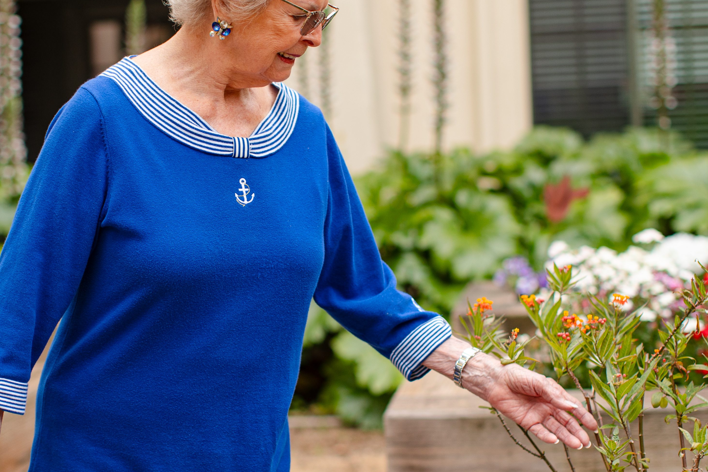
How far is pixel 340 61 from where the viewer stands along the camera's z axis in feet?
22.9

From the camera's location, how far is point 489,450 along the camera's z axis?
8.33ft

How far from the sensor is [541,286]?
376cm

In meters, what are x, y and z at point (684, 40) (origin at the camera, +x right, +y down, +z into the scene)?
(2.28, -1.35, 7.68)

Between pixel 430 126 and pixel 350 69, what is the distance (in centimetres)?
79

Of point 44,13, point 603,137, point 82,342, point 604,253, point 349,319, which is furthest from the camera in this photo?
point 44,13

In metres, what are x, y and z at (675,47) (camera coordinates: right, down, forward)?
(2.21, -1.30, 7.66)

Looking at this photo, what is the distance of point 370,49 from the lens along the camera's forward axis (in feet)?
23.0

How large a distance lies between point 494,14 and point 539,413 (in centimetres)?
606

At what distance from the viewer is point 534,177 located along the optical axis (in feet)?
18.5

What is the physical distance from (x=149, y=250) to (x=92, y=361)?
195 millimetres

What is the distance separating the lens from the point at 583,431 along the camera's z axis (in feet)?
5.53

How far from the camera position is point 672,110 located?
7.69 metres

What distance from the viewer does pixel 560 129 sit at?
7217 millimetres

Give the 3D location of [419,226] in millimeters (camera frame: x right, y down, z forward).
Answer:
(315, -46, 5279)

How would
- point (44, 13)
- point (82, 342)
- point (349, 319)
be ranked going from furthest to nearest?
point (44, 13), point (349, 319), point (82, 342)

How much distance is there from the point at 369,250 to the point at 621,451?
20.2 inches

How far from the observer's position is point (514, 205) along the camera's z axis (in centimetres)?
560

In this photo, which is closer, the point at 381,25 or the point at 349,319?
the point at 349,319

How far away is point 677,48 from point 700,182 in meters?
2.70

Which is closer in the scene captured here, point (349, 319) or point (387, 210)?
point (349, 319)

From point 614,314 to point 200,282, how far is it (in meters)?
0.64

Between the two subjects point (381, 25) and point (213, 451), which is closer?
point (213, 451)
